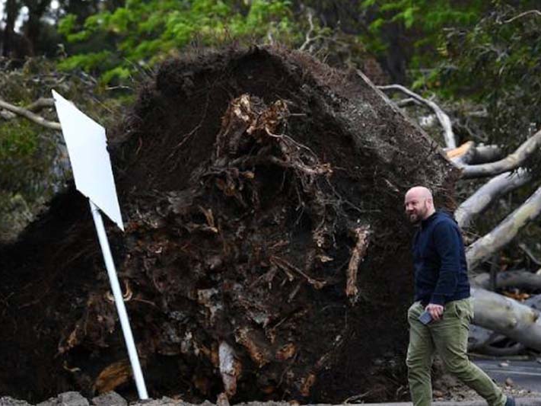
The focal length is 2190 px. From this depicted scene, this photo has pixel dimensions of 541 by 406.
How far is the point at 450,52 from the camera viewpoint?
121 feet

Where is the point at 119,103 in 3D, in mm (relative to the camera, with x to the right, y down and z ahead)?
(-1570, -1039, 22811)

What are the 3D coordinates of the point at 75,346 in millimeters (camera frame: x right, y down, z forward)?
(-1471, 1086, 16538)

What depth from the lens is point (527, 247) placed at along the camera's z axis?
3201cm

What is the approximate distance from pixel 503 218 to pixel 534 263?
3.60 meters

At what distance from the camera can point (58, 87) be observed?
32.3 meters

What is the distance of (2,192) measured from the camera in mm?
33506

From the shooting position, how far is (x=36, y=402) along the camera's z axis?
17009 mm

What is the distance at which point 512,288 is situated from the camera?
32.1 metres

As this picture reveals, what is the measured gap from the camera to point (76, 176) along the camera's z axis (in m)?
15.1

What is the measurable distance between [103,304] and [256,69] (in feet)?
6.92

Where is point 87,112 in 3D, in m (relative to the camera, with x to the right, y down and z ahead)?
(-2.42, -1.20, 28.97)

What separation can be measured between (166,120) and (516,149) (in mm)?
10154

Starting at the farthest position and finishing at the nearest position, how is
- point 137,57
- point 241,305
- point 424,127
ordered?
point 137,57, point 424,127, point 241,305

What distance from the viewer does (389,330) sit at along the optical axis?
15.9 metres

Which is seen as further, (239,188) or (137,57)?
(137,57)

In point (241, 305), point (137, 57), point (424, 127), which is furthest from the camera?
point (137, 57)

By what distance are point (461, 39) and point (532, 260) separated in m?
4.66

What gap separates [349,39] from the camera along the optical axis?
47.8m

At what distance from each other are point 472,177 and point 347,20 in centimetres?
3675

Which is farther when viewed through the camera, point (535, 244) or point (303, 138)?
point (535, 244)

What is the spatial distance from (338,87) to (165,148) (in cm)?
144

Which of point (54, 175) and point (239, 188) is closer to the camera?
point (239, 188)
